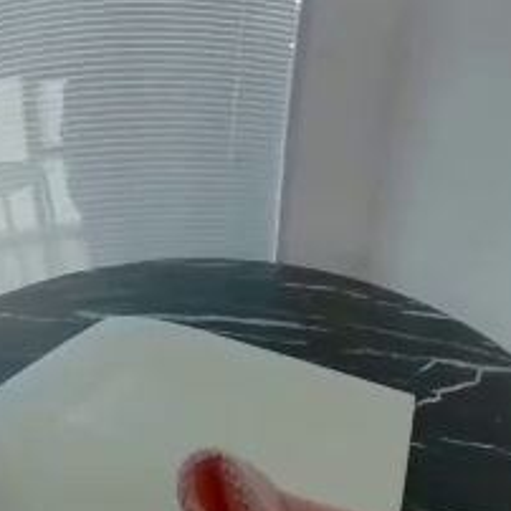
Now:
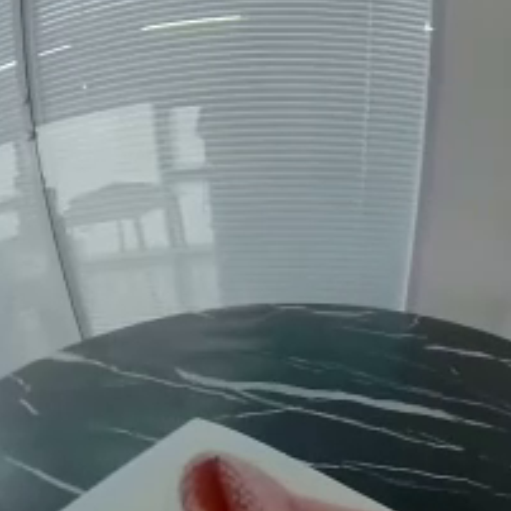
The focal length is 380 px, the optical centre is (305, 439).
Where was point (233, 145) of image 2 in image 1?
[109, 119]
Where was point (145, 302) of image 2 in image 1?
[23, 276]
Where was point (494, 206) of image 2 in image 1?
[351, 172]
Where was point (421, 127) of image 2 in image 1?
[284, 102]
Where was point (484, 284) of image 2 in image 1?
[344, 243]
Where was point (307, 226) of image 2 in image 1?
[179, 194]
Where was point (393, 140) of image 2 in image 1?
[259, 114]
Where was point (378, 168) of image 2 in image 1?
[245, 139]
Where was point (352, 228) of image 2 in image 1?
[222, 195]
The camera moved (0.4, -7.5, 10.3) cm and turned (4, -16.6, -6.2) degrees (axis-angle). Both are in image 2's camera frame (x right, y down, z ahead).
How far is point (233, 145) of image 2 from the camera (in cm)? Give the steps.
In image 1: (109, 119)
Lens distortion: too large to triangulate
Depth ≈ 85.3 cm
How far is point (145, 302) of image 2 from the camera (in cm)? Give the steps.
In image 1: (23, 276)
Lens distortion: too large to triangulate
Depth ≈ 111.4 cm
